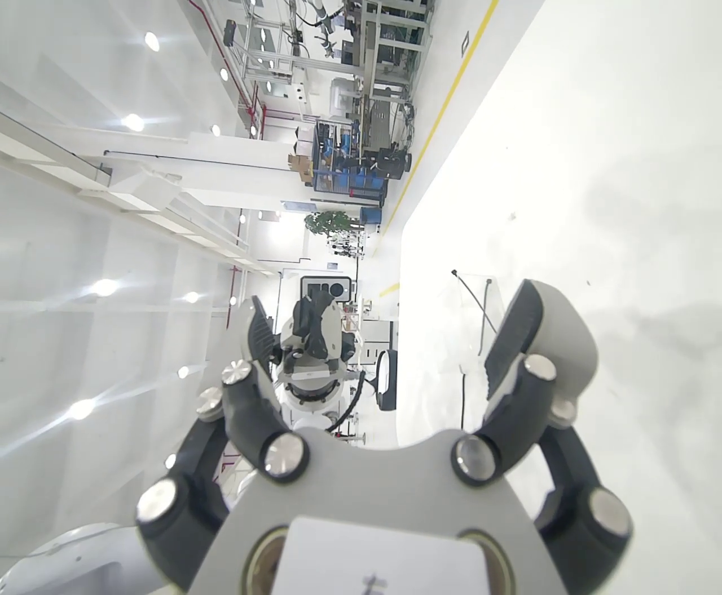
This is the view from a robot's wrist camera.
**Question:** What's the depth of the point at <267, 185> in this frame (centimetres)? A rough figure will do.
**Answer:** 557 cm.

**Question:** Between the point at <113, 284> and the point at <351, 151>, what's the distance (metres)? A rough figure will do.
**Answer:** 6.79 m.

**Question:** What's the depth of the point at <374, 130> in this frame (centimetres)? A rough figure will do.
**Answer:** 415 cm.

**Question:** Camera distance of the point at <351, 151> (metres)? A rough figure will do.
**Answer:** 4.76 m.

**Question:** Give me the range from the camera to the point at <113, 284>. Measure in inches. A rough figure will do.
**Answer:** 247 in.

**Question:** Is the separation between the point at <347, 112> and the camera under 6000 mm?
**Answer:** Yes.

